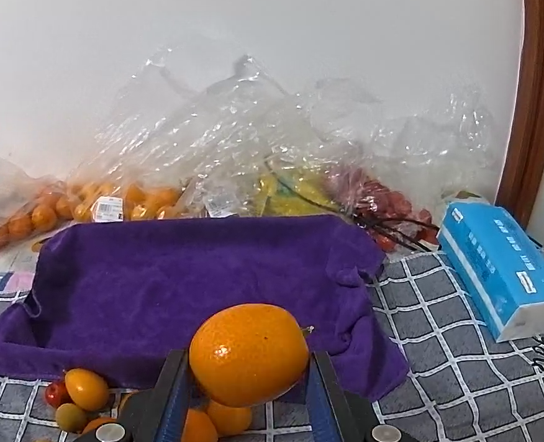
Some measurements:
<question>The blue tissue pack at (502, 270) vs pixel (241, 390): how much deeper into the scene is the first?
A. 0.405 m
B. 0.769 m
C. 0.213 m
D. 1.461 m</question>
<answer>C</answer>
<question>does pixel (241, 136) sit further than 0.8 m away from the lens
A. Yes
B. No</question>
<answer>B</answer>
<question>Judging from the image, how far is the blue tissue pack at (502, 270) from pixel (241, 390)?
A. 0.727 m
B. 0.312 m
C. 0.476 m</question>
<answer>B</answer>
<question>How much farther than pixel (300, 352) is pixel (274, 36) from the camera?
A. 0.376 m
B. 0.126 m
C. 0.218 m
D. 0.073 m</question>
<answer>A</answer>
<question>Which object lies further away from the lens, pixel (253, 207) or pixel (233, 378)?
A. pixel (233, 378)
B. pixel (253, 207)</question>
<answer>B</answer>
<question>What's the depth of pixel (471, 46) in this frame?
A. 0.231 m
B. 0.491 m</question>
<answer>B</answer>
